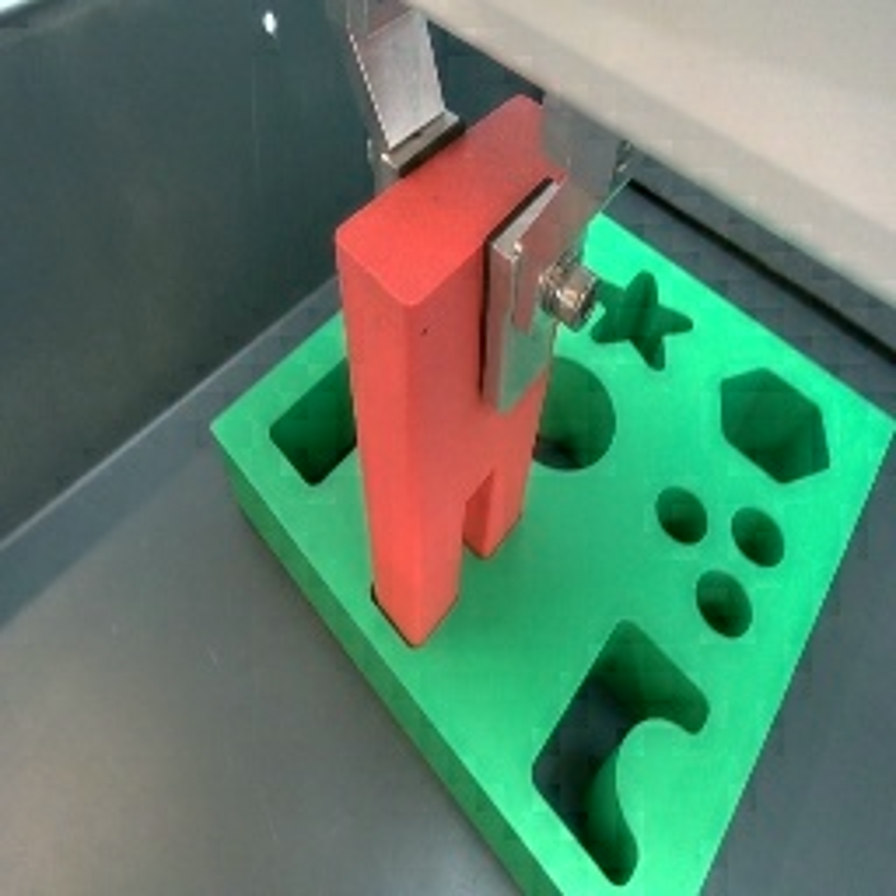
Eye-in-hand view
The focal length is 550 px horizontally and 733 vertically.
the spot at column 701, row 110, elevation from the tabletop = 21.0 centimetres
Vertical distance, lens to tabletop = 24.6 centimetres
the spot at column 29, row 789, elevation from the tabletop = 0.0 centimetres
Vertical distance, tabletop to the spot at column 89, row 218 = 8.3 centimetres
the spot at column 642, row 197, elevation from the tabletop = 0.0 centimetres
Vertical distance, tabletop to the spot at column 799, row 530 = 4.9 centimetres
